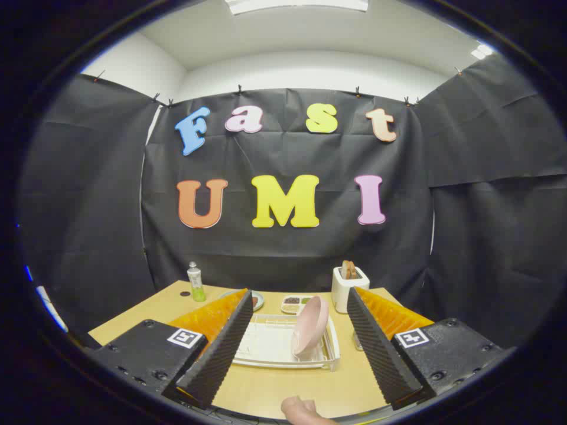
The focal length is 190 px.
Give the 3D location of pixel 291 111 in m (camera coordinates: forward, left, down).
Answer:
(1.013, -0.032, -0.708)

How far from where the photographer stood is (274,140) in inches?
39.73

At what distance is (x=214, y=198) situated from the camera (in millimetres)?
1001

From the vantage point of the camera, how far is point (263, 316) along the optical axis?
57.4 centimetres

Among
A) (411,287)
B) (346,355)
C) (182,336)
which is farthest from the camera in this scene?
(411,287)

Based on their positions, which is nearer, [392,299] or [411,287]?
[392,299]

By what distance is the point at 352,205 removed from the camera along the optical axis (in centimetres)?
96.6

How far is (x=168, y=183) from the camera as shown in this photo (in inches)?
39.00

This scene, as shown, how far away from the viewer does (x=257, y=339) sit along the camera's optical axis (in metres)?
0.461

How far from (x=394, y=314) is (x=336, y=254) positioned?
3.010 ft

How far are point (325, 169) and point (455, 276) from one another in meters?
0.998

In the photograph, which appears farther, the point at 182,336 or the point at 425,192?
the point at 425,192

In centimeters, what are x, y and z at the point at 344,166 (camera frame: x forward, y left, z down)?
(98.4, -33.1, -29.6)

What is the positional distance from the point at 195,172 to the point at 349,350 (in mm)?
1188

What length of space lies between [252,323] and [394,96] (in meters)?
1.770

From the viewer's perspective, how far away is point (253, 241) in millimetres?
992

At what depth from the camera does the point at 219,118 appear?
1.021 metres

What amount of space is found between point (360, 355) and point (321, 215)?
77.5 centimetres

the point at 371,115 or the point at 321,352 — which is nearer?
the point at 321,352

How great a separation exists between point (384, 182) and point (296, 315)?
2.919 feet

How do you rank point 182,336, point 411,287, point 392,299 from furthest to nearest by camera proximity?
point 411,287 → point 392,299 → point 182,336

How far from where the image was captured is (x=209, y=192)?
1002mm

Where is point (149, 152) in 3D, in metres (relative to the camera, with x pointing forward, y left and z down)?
(0.974, 0.912, -0.462)
